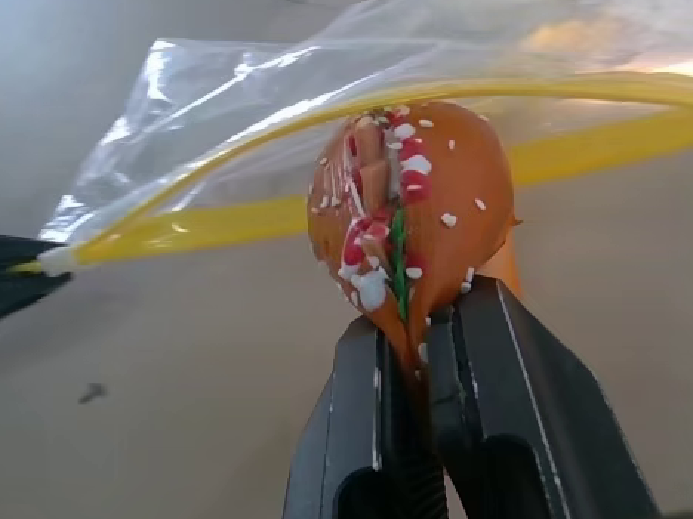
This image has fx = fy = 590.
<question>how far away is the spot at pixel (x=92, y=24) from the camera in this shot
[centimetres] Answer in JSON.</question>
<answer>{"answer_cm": 32.7}</answer>
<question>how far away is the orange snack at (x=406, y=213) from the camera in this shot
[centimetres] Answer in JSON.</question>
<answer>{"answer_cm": 8.0}</answer>
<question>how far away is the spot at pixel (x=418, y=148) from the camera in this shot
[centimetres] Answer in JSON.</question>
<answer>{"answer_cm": 8.6}</answer>
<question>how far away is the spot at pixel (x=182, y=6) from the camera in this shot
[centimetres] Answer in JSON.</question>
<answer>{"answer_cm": 33.2}</answer>
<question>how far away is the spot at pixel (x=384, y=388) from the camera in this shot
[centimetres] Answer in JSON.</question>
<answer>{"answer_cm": 6.9}</answer>
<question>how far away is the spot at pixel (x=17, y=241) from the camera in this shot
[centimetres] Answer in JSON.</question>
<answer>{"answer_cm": 17.0}</answer>
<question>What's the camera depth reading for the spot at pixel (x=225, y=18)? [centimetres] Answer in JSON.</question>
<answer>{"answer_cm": 32.1}</answer>
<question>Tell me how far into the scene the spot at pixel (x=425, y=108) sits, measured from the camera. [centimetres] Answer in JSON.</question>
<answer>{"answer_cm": 9.4}</answer>
